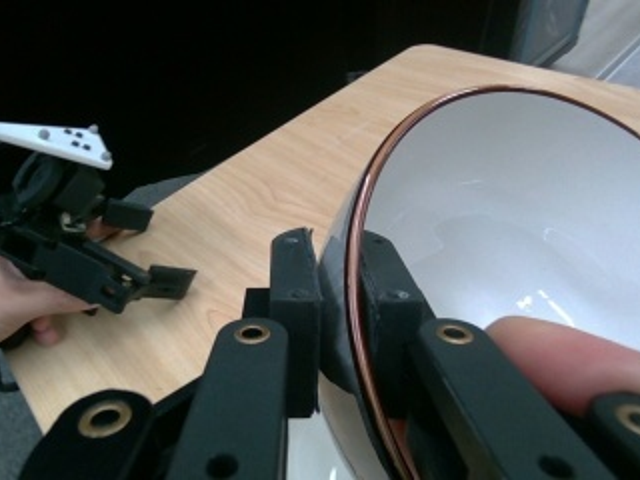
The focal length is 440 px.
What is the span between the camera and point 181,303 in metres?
0.32

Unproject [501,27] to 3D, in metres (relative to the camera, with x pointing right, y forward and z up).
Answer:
(0.529, 1.304, 0.626)

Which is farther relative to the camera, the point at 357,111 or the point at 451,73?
the point at 451,73

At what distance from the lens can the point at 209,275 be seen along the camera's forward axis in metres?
0.34

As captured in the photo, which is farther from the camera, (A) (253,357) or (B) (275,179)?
(B) (275,179)

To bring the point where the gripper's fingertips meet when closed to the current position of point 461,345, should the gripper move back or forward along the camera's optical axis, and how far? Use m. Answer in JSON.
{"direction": "back", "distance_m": 0.044}

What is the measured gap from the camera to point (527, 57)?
1517mm

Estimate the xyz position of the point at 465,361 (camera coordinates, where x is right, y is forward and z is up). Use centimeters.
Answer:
(2.1, 6.5, -1.8)

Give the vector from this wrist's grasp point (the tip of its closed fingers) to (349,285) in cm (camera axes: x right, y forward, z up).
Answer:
(0.4, -2.9, -0.2)

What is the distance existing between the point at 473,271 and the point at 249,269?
0.20 metres

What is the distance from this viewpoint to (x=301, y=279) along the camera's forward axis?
8.4 cm

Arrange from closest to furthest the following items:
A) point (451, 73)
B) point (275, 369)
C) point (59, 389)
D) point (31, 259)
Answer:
1. point (275, 369)
2. point (31, 259)
3. point (59, 389)
4. point (451, 73)

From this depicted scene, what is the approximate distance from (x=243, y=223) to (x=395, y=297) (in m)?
0.31

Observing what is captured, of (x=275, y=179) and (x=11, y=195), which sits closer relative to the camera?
(x=11, y=195)

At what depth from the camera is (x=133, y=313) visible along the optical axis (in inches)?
12.63

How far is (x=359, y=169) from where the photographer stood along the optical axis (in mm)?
417

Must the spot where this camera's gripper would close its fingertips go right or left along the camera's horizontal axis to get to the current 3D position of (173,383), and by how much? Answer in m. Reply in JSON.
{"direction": "left", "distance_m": 0.098}

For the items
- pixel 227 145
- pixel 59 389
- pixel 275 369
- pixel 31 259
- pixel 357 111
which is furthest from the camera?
pixel 227 145

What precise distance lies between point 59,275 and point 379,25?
4.600ft

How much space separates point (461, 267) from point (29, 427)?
46.12 inches

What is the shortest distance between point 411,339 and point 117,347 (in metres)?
0.28

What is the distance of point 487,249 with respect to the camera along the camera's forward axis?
0.579ft

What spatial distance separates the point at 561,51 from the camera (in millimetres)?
1715

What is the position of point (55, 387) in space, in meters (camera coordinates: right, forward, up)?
(-0.181, 0.284, -0.100)

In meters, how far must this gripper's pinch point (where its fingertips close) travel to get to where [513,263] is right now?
0.10

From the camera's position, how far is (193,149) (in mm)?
1055

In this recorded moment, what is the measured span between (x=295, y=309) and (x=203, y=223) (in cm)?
32.5
